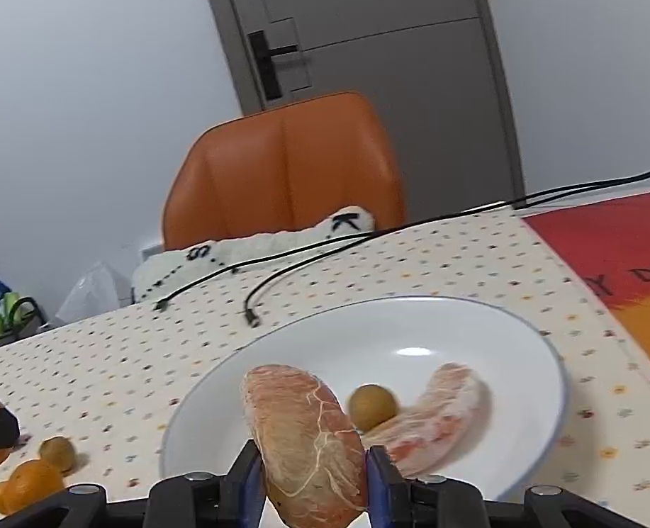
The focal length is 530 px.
From the camera's viewpoint, is the surface at (3, 446) closer in than the surface at (298, 297)? True or false? True.
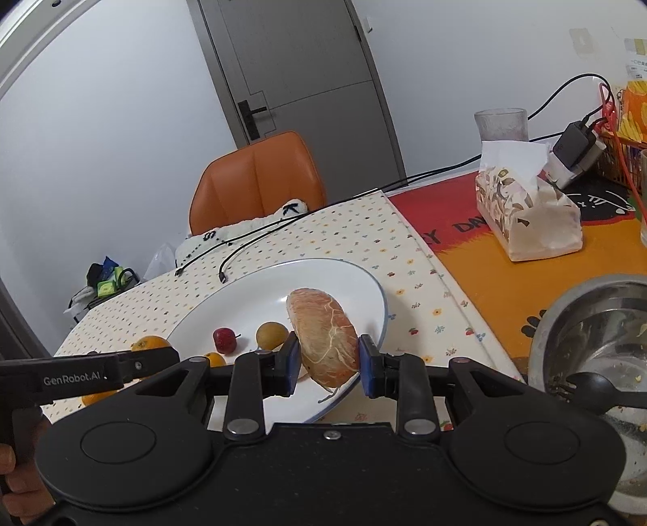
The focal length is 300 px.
From the camera's viewpoint, is the surface at (368, 210) closer in than the surface at (354, 261)? True or false? False.
